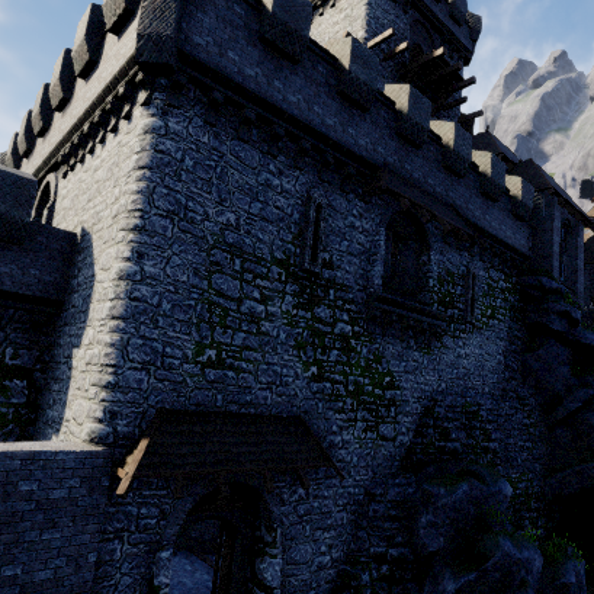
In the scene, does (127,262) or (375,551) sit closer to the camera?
(127,262)

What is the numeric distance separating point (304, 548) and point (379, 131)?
1359cm

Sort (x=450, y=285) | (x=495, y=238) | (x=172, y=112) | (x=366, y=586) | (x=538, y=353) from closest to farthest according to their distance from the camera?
(x=172, y=112)
(x=366, y=586)
(x=450, y=285)
(x=495, y=238)
(x=538, y=353)

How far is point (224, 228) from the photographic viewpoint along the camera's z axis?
1236 cm

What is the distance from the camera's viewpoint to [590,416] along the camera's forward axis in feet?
73.5

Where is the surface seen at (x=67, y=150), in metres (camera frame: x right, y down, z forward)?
(-7.66, -4.91, 16.21)

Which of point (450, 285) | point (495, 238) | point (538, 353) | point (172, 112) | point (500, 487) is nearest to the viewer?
point (172, 112)

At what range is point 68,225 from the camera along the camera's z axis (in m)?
15.4

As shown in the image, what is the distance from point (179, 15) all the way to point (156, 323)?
7331mm

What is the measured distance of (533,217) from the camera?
77.3ft

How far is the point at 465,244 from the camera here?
65.9 feet

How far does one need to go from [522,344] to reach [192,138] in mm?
18753

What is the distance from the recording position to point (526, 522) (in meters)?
19.7

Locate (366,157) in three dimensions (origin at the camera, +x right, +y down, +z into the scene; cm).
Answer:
(237, -464, 1554)

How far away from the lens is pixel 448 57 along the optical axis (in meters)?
30.8

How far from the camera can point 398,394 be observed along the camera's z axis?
1645cm

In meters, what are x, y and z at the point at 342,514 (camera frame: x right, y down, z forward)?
(1.44, 6.82, 14.29)

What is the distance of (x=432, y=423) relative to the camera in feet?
56.8

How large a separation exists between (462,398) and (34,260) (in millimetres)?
16038

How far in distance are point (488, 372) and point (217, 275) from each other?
47.1 ft

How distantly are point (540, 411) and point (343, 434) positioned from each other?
13.5 metres

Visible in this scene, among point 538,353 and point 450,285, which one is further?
point 538,353

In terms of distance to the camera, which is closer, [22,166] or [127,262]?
[127,262]
